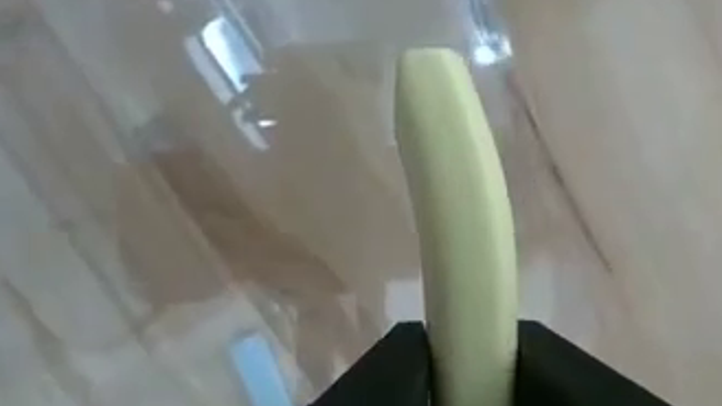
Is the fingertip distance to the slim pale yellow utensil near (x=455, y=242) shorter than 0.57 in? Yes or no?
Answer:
no
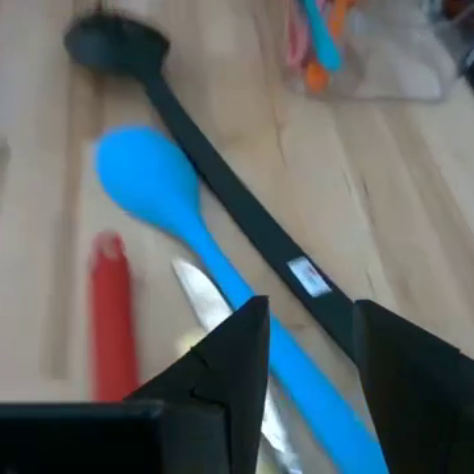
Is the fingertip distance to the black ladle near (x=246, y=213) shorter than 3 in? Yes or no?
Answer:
no
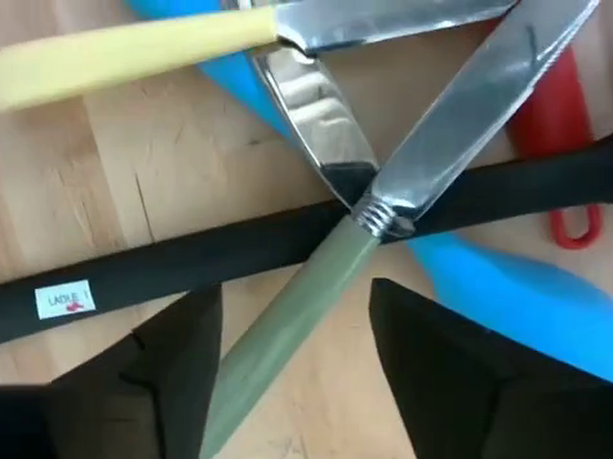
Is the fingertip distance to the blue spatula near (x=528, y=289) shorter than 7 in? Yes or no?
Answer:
yes
